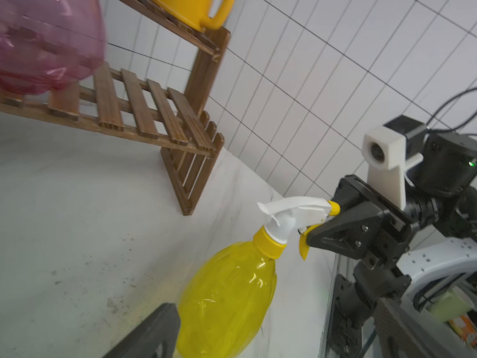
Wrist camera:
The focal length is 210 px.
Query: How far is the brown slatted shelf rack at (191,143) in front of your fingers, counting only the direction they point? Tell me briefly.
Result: 26.8 cm more.
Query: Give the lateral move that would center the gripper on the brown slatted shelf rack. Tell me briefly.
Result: Close to 11.8 cm left.
